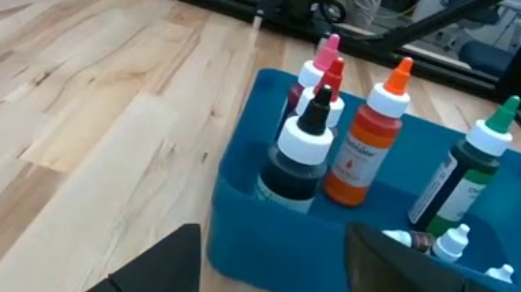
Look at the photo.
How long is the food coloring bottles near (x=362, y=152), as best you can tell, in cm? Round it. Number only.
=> 12
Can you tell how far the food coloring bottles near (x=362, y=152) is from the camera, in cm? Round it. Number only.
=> 33
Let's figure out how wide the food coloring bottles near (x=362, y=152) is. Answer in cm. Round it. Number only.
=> 3
